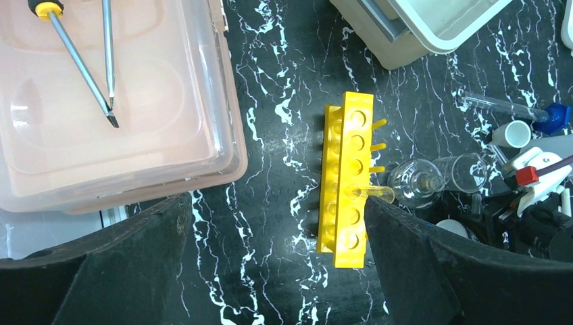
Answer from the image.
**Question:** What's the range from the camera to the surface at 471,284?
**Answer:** ~67 mm

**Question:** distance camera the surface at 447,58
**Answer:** ~504 mm

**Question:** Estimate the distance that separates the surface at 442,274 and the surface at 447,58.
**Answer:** ~536 mm

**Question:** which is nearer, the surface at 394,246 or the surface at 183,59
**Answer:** the surface at 394,246

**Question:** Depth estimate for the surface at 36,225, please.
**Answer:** ~322 mm

